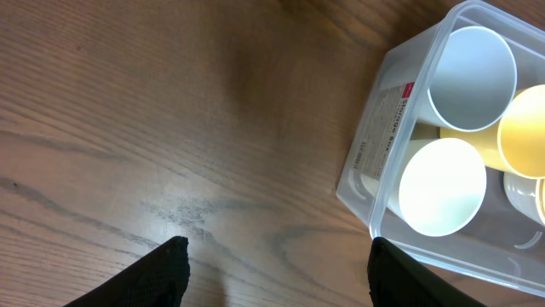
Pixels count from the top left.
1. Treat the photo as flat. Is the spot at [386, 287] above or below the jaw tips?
Below
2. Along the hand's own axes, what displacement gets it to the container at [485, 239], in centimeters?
Right: 25.7 centimeters, down: 16.6 centimeters and forward: 18.4 centimeters
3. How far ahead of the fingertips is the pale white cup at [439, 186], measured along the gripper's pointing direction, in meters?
Approx. 0.112 meters
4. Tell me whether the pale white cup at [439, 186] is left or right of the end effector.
Right
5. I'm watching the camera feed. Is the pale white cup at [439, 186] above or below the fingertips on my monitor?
Above
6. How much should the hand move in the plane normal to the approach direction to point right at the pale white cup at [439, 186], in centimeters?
Right: 13.0 centimeters and down: 4.5 centimeters
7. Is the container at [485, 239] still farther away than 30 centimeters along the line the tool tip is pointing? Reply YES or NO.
NO
